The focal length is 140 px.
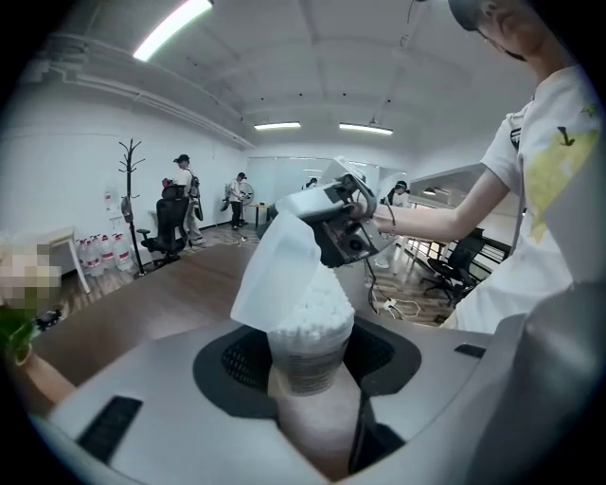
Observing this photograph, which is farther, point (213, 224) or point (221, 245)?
point (213, 224)

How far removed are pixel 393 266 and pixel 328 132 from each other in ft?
13.000

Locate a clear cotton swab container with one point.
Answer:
[305, 365]

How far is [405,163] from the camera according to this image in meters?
3.371

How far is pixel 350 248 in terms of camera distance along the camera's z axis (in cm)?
17.8

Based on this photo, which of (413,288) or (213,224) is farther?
(213,224)

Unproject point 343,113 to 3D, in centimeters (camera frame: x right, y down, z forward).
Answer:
(100.0, -327.4, 289.1)

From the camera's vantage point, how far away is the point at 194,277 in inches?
17.13

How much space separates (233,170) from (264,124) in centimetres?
175.4

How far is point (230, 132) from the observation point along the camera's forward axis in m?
2.828

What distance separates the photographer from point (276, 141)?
389.5 centimetres

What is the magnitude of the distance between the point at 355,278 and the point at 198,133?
164.02 inches

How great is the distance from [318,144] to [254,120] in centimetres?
211.9

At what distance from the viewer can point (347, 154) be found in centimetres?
366.9

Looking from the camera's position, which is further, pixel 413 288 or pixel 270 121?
pixel 270 121

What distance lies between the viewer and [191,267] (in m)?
0.488

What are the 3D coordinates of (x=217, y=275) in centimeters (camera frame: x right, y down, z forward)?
(-32.2, 12.8, 47.6)

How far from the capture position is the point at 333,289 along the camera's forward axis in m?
0.082
